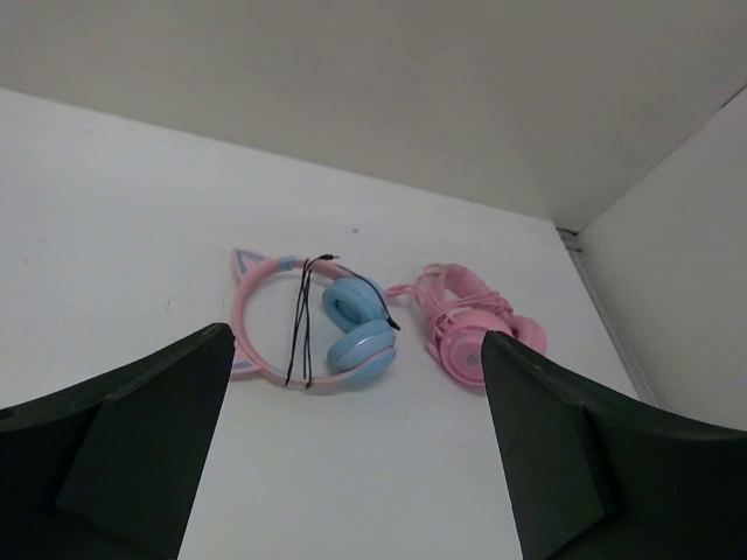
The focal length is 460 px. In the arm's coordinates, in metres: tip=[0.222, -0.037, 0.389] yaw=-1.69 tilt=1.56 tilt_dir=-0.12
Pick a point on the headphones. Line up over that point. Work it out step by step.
Headphones: at (360, 348)
Spot straight below the gripper: (193, 535)
Offset right in the image ≈ 0.134 m
Offset up in the image ≈ 0.199 m
Image right, in the arm's axes = (cos(yaw), sin(yaw)) = (cos(-1.69), sin(-1.69)) = (-0.119, -0.993)
Image up, in the arm's axes = (-sin(yaw), cos(yaw)) = (0.993, -0.119)
Move = offset right × image right + offset up × image up = 0.134 × (-0.119, -0.993) + 0.199 × (0.993, -0.119) = (0.182, -0.157) m
Goal = tip + move = (0.222, -0.037) + (0.182, -0.157) = (0.404, -0.194) m
Distance to move = √(0.182² + (-0.157)²) = 0.240 m
Already lined up (within 0.02 m)? 0.240 ≥ 0.02, so no
